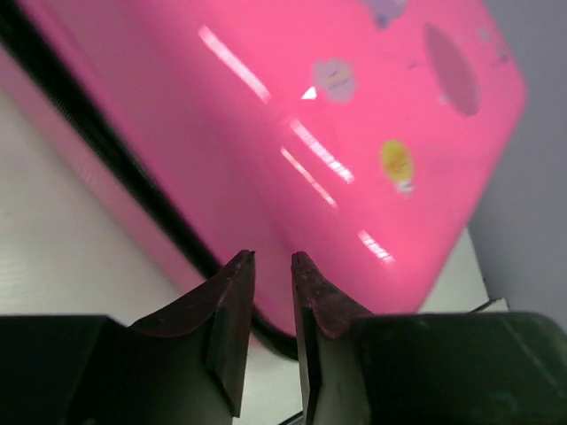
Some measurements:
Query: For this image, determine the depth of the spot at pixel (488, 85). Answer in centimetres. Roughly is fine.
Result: 29 centimetres.
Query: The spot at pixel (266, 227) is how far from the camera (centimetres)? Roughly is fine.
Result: 18 centimetres.
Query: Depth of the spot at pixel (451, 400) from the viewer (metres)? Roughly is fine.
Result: 0.03 metres.
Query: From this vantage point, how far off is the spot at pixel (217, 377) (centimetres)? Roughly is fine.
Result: 8 centimetres.
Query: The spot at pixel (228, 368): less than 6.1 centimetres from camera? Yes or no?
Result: No.
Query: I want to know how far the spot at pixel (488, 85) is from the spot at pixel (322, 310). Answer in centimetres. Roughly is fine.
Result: 30 centimetres.
